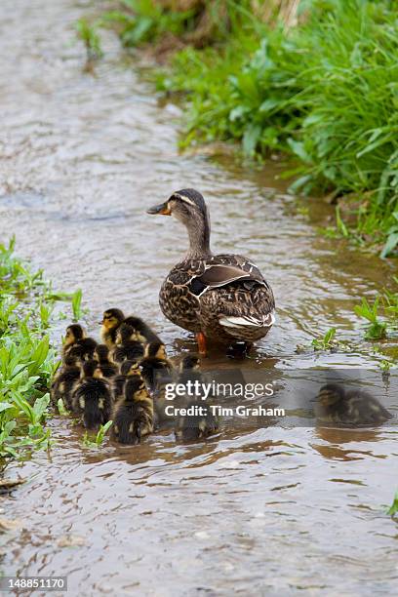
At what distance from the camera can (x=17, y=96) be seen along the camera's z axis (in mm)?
21766

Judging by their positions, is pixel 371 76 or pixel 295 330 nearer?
pixel 295 330

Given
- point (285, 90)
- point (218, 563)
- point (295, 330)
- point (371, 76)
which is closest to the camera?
point (218, 563)

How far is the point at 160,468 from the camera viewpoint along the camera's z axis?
875cm

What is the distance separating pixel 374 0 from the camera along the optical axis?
1716 centimetres

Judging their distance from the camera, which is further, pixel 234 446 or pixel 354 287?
pixel 354 287

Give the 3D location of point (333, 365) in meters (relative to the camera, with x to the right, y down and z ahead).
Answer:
(0.71, 0.35, 10.81)

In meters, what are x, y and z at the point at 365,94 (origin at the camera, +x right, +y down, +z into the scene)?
(1.20, -1.48, 14.76)

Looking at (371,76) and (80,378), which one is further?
(371,76)

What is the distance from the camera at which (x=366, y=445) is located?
9.04 metres

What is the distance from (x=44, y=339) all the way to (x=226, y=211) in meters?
5.34

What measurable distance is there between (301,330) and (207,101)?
7.90 m

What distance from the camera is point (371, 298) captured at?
41.7 ft

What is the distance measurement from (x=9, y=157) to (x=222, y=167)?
78.8 inches

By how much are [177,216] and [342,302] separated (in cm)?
139

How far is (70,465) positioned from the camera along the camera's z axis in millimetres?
8820

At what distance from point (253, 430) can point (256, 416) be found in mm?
371

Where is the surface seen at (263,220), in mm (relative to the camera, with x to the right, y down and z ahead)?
(490, -586, 15453)

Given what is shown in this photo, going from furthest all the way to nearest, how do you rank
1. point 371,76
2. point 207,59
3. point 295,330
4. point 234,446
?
point 207,59 → point 371,76 → point 295,330 → point 234,446

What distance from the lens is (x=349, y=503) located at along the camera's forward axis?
7.98 m

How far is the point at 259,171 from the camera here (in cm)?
1753

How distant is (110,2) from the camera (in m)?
28.5

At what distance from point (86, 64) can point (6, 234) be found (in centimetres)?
918
